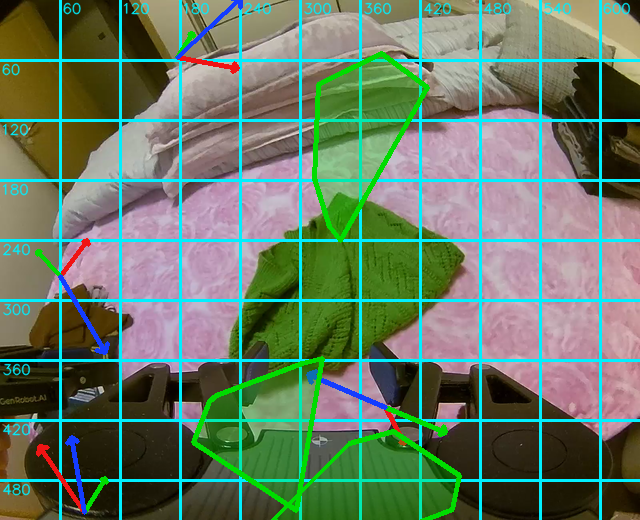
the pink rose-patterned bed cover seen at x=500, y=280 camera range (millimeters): 428
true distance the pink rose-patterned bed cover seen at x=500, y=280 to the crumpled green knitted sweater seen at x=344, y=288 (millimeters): 263
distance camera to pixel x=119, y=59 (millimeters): 1491
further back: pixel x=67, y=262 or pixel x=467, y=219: pixel x=67, y=262
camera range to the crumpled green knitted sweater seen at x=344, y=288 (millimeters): 464
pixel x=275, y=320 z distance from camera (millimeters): 474
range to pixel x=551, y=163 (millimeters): 508
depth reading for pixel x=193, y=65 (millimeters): 661
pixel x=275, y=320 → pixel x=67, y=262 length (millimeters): 869
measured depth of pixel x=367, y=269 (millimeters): 489
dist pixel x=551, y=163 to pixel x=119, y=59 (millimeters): 2731
